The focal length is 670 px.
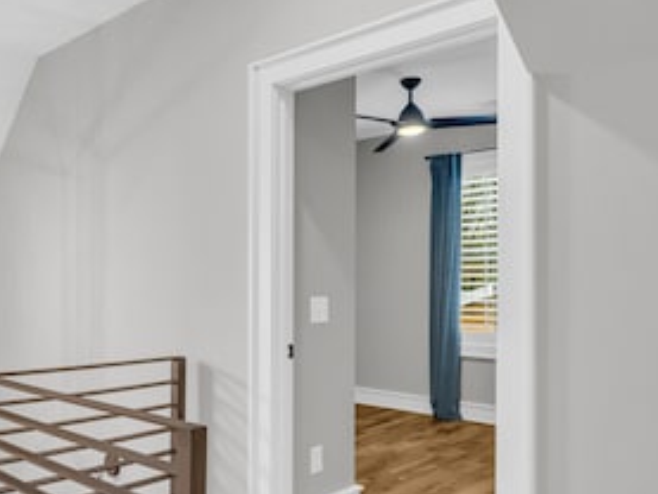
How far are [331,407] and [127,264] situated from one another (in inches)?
47.3

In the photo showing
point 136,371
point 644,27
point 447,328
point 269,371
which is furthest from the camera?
point 447,328

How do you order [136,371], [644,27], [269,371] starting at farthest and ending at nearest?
1. [136,371]
2. [269,371]
3. [644,27]

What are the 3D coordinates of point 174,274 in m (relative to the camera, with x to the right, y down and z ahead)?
(-0.71, 0.13, 2.94)

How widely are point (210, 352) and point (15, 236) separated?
6.82 feet

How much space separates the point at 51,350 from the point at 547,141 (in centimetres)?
296

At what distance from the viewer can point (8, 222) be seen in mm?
4155

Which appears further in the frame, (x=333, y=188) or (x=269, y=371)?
(x=333, y=188)

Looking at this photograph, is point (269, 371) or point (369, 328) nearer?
point (269, 371)

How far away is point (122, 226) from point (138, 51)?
2.79 feet

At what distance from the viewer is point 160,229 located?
302 centimetres

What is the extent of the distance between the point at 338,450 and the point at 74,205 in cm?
194

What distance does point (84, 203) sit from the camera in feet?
11.5

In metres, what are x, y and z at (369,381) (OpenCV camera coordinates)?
(0.34, 1.29, 6.41)

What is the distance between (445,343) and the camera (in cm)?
583

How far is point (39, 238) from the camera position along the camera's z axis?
3853 millimetres

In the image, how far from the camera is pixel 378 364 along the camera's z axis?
636 cm

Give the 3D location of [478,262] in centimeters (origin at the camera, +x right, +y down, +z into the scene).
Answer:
(123, 16, 612)

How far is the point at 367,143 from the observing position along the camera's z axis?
21.3 feet

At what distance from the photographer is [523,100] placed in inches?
76.2

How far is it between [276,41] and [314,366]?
138cm

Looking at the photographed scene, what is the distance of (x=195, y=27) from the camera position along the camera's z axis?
2.95 meters
